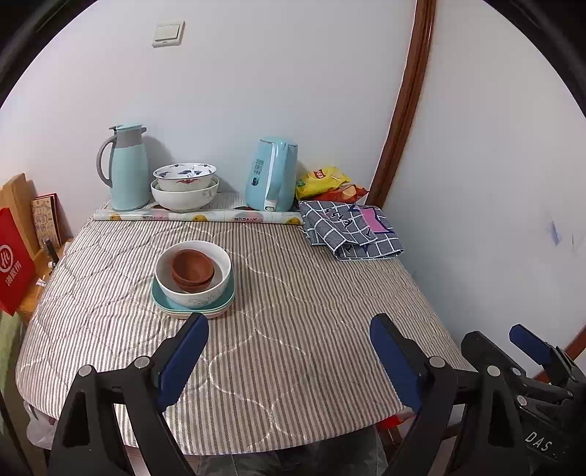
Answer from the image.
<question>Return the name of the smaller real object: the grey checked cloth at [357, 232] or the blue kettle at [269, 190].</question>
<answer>the blue kettle</answer>
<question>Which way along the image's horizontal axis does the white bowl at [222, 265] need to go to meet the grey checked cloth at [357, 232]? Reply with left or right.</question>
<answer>right</answer>
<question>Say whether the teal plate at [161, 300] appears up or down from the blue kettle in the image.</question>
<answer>down</answer>
